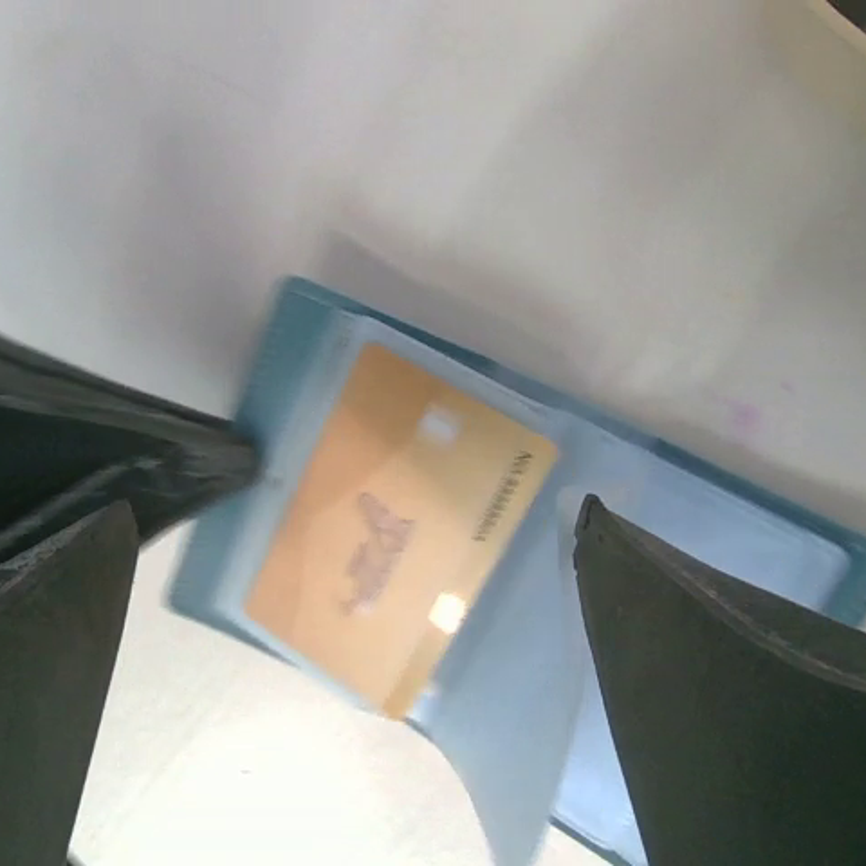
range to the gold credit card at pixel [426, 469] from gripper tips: 5.4 centimetres
